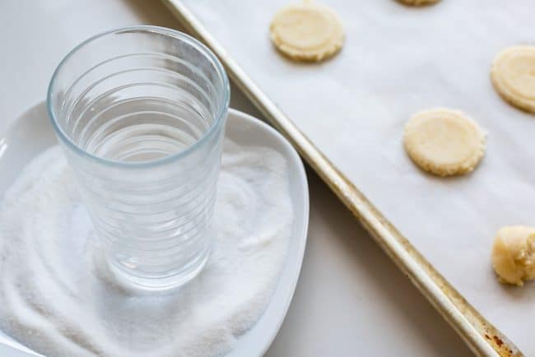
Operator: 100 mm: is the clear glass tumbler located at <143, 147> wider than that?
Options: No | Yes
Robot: No
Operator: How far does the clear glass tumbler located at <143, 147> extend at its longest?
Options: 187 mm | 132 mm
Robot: 132 mm
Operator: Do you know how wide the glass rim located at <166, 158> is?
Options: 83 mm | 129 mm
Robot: 83 mm
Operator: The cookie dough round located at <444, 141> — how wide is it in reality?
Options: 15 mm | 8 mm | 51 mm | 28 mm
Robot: 51 mm
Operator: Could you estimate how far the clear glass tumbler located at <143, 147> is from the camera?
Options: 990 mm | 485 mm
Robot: 485 mm
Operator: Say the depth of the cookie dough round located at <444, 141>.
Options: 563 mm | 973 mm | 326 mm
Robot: 563 mm
